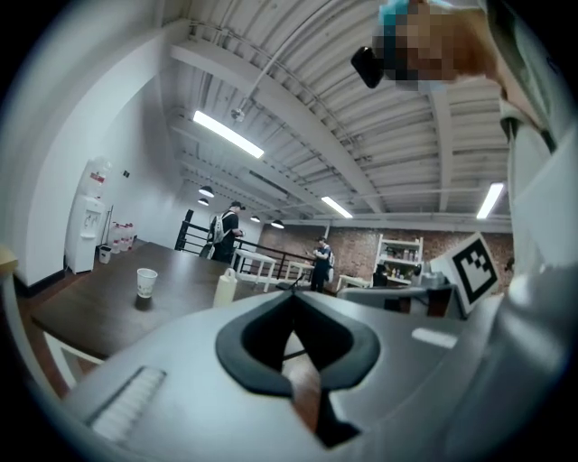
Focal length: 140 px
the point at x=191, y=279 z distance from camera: 0.631 m
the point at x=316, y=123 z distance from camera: 1.646 m
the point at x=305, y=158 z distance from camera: 2.614 m
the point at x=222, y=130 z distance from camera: 1.550 m
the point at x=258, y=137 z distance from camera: 2.325 m
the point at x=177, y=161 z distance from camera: 3.367 m
